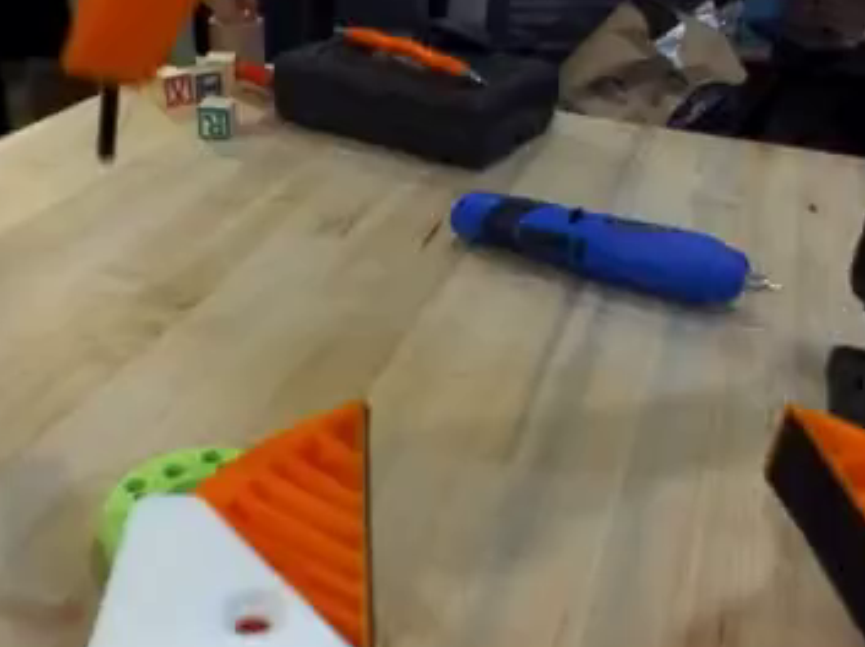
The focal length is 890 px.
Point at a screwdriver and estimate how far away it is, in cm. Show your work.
Location: (670, 261)
Opposite edges: (454, 208), (773, 288)
Size in pixels = √((773 − 454)² + (288 − 208)²) = 329 px
Actual size ≈ 23.0 cm
Distance from the camera = focal length × actual size / size in pixels = 890 × 23.0 / 329 = 62.2 cm
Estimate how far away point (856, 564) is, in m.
0.122
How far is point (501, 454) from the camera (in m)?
0.461
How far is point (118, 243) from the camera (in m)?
0.646
